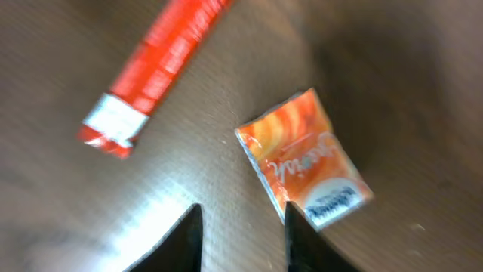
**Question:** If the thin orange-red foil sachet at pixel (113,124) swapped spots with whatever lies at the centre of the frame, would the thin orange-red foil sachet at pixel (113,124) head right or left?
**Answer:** right

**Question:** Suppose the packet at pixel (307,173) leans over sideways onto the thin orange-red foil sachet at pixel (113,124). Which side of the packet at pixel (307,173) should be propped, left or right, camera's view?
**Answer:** left

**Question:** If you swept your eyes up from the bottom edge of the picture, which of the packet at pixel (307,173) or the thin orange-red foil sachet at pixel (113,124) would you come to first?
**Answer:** the packet

